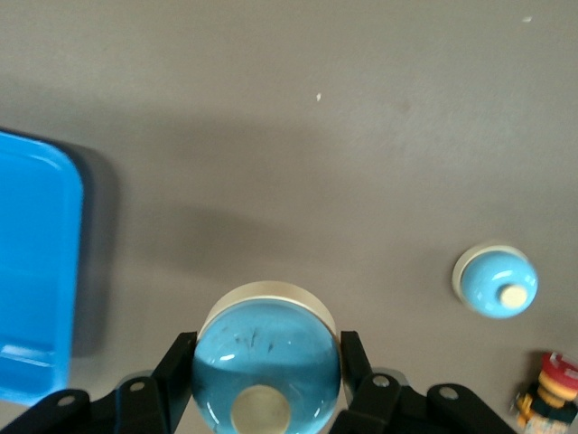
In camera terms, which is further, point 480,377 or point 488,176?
point 480,377

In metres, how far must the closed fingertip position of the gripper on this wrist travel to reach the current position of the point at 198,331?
0.21

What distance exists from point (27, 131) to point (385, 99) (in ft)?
1.02

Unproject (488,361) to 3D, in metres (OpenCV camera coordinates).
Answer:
(0.190, 0.138, 0.335)

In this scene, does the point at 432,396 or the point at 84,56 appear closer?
the point at 432,396

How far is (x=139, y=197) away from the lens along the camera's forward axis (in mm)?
316

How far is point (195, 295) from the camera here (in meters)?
0.34

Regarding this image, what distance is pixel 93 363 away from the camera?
0.36m

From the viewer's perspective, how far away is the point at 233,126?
29.6 cm

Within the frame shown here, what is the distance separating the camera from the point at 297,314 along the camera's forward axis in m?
0.14

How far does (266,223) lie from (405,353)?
0.604 ft

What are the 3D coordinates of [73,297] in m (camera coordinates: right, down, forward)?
(-0.197, 0.071, 0.313)

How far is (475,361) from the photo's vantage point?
0.34 metres

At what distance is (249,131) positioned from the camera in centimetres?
29.7

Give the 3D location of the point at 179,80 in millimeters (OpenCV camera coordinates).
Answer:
(-93, -114, 290)

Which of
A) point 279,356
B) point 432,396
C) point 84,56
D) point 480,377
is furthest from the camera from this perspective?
point 480,377

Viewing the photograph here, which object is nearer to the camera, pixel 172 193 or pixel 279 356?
pixel 279 356

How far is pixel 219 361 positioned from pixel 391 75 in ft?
0.82

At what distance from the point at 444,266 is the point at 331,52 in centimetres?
20.8

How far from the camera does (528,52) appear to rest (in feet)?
0.88

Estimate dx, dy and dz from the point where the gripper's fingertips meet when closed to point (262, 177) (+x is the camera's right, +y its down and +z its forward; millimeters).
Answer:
(-14, -95, 142)

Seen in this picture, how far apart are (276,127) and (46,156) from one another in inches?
7.33

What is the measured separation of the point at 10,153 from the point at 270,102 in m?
0.24

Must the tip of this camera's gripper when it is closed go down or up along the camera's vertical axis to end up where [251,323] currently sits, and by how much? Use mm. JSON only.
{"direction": "up", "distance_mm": 20}

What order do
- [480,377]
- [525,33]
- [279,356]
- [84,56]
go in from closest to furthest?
[279,356] → [525,33] → [84,56] → [480,377]

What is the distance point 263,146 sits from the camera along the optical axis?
11.77 inches

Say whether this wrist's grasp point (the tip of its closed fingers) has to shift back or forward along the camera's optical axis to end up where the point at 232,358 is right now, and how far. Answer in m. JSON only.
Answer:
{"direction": "back", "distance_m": 0.036}
